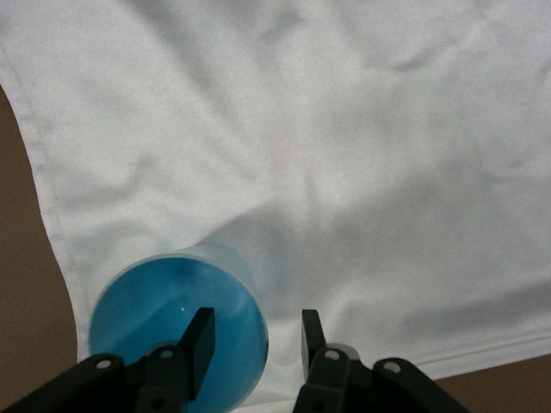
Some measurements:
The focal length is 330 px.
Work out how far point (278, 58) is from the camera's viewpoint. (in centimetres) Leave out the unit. 20.7
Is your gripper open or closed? It's open.
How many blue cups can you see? There is one blue cup.
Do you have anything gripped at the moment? No, nothing is gripped.
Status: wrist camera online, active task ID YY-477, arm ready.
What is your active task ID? YY-477
